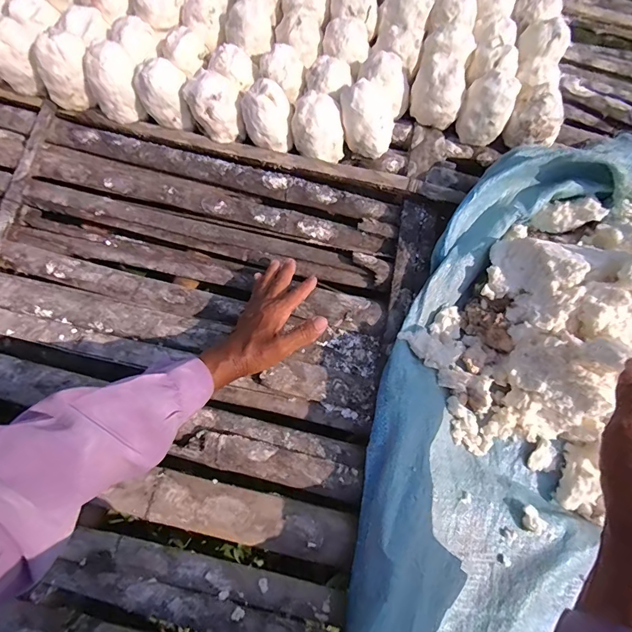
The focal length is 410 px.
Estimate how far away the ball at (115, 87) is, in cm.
65.0
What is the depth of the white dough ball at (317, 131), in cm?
64.3
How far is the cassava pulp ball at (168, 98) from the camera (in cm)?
64.7
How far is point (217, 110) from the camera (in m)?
0.612
